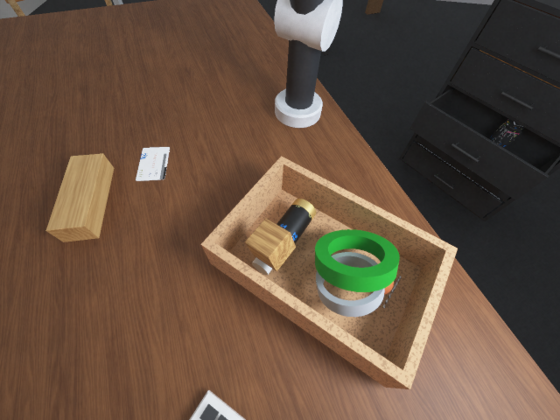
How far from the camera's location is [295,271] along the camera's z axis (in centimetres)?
43.0

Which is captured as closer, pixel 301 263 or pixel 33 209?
pixel 301 263

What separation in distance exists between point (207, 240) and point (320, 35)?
14.55 inches

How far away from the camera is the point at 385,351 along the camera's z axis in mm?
375

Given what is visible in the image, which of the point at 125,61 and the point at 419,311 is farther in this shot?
the point at 125,61

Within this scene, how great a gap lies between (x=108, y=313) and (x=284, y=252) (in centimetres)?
27.0

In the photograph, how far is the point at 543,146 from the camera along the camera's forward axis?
3.657 feet

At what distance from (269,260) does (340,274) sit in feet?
0.297

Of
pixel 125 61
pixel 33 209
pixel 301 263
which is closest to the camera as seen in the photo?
pixel 301 263

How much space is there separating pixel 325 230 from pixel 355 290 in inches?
5.93

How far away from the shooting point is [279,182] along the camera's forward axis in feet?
1.584

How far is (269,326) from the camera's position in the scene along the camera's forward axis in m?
0.389

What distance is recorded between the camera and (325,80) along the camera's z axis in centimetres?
201.6

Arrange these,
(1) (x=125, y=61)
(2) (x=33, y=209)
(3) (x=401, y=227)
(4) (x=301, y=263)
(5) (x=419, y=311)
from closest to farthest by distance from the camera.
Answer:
1. (5) (x=419, y=311)
2. (3) (x=401, y=227)
3. (4) (x=301, y=263)
4. (2) (x=33, y=209)
5. (1) (x=125, y=61)

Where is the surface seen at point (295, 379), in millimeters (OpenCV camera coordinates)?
(20, 223, 356)

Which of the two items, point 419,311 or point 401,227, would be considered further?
point 401,227

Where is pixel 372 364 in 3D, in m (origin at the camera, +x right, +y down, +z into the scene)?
(0.105, 0.176, 0.307)

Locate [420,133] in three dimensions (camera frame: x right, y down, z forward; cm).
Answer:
(63.7, -34.7, 122.5)

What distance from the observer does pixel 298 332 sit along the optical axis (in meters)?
0.387

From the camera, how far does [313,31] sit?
0.438 meters

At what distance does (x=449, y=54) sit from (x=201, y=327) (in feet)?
9.361

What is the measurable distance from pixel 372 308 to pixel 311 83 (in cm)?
43.3

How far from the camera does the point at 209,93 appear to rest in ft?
2.172
